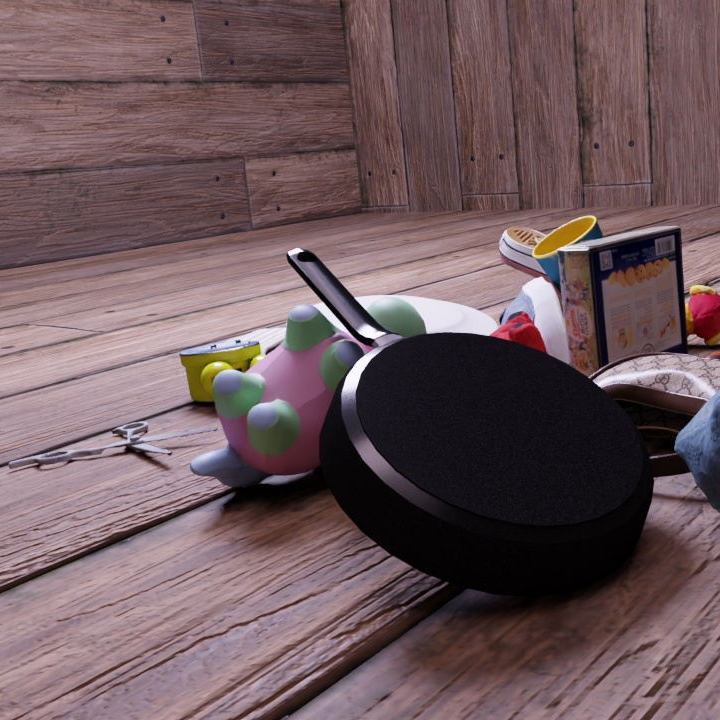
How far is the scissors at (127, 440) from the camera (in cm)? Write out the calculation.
Edges: (8, 467), (216, 429)
Real span parallel to the image plane ≈ 18.6 cm
Span in the image = √((216 - 8)² + (467 - 429)²) = 211 px
Focal length ≈ 920 px
Depth = focal length · real span / span in the image = 920 · 18.6 / 211 = 81.1 cm
